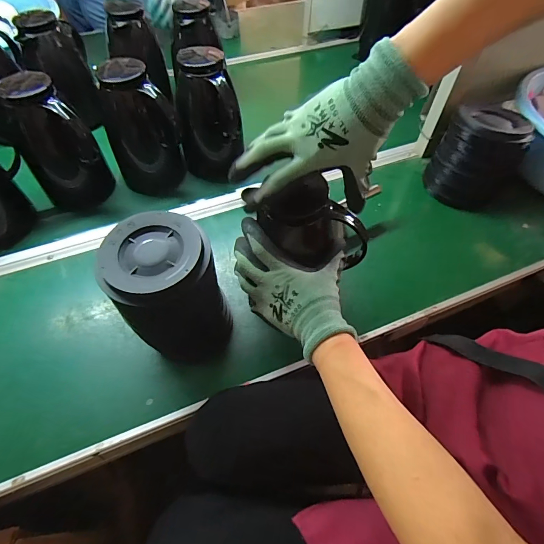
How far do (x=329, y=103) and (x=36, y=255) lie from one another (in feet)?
1.83

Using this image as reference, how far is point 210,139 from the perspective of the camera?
743mm

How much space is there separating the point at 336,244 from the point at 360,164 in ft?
0.42

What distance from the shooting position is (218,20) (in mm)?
1061

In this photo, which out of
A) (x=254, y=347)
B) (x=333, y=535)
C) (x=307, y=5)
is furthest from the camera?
(x=307, y=5)

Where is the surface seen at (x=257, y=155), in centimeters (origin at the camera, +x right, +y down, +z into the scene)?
(-1.4, -11.8, 35.3)

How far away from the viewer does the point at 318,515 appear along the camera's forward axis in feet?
1.27

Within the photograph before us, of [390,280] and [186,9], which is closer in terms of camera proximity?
[390,280]

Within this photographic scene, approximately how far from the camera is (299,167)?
33.9cm

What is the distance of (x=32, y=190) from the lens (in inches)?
26.06

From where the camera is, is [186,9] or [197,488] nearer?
[197,488]

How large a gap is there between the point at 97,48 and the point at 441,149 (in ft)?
3.66

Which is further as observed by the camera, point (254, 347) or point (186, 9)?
point (186, 9)

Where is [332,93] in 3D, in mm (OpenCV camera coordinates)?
(56, -165, 322)

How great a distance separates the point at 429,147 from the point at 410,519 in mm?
720

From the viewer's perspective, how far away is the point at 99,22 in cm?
111.8

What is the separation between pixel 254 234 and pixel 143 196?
1.280 feet

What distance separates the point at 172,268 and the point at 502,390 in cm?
38.5

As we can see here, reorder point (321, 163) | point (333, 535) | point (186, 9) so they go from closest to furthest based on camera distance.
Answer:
point (321, 163), point (333, 535), point (186, 9)

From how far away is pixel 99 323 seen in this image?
544 mm

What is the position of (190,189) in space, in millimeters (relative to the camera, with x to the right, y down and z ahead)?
(-165, -166, 703)

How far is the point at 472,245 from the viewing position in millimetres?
653

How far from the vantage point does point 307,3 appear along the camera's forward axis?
99.2 cm
